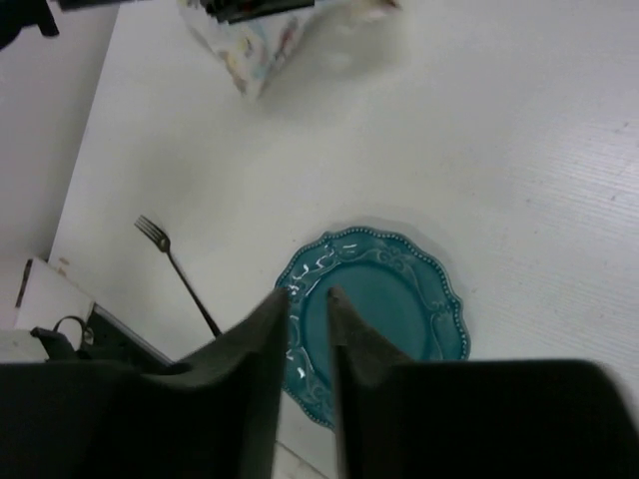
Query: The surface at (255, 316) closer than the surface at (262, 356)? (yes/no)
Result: no
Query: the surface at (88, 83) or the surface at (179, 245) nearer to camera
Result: the surface at (179, 245)
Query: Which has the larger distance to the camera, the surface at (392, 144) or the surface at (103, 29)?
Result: the surface at (103, 29)
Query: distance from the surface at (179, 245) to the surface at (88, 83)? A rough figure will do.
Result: 37 cm
